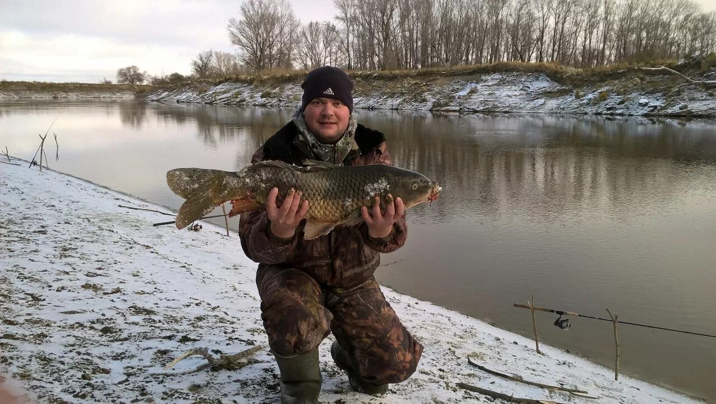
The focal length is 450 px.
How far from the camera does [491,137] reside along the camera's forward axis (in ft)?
55.5

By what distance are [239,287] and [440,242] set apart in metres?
3.15

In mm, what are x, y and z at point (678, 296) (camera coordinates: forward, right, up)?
(4707, 3332, -986)

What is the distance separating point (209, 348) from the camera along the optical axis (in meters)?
2.66

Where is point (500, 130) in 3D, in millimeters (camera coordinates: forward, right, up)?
(19469, 6126, 3093)

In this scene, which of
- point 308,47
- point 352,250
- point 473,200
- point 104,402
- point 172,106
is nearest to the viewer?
point 104,402

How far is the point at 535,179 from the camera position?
10078 mm

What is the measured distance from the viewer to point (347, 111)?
273 cm

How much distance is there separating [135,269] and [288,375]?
2433mm

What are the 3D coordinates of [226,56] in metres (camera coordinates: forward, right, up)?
(78.19, -22.77, 25.09)

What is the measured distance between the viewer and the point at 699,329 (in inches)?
164

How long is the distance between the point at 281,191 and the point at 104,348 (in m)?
1.32

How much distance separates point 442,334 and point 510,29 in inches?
2039

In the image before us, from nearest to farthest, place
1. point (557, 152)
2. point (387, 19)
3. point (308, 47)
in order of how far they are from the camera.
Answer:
point (557, 152) → point (387, 19) → point (308, 47)

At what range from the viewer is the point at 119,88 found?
6438 centimetres

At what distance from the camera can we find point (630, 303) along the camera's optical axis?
15.1 ft

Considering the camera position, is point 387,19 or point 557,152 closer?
point 557,152

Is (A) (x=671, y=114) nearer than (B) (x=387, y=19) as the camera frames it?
Yes

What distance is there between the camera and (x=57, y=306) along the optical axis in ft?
9.59

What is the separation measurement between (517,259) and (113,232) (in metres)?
4.86

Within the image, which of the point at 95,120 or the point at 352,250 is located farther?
the point at 95,120

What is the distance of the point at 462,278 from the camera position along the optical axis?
521cm

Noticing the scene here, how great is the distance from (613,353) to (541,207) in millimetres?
4275
